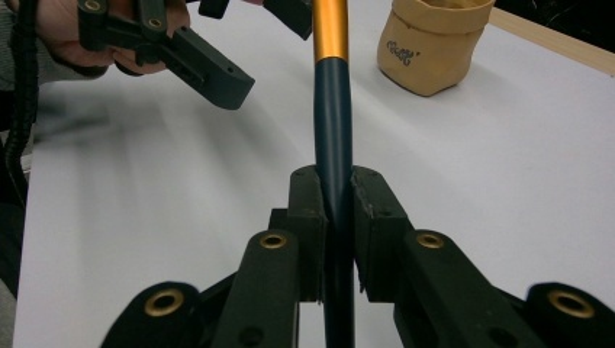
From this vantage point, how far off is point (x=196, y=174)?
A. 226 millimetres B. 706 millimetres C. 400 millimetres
A
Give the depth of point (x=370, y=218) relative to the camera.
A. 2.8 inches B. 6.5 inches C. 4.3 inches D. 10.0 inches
A
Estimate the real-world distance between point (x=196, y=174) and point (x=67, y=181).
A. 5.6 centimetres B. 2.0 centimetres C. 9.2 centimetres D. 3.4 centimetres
C
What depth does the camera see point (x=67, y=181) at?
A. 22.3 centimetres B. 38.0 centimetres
A
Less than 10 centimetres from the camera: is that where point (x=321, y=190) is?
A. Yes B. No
A
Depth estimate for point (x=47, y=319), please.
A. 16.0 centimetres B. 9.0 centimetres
A
